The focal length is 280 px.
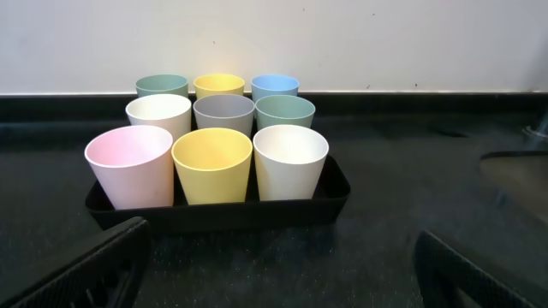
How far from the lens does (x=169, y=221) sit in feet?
0.864

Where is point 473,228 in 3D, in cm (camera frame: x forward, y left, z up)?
(30.6, -22.9, -8.3)

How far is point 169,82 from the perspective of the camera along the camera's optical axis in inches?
16.31

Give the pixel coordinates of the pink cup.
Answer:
(130, 162)

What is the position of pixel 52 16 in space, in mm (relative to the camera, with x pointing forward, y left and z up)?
(398, 311, 200)

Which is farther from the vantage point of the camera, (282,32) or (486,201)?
(282,32)

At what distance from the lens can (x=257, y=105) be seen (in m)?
0.349

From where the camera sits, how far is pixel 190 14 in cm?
41.4

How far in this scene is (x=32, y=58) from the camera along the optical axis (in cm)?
42.6

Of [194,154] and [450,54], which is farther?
[450,54]

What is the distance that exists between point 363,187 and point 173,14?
1.212ft

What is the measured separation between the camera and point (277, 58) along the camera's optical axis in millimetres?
464

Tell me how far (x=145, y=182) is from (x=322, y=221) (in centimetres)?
17.9

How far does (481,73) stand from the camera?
21.09 inches

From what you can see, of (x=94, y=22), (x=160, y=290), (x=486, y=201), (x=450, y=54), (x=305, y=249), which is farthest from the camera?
(x=450, y=54)

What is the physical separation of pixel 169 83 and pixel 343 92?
0.304 meters

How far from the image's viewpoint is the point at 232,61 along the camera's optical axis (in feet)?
1.499

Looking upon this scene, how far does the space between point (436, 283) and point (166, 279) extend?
22.2 cm
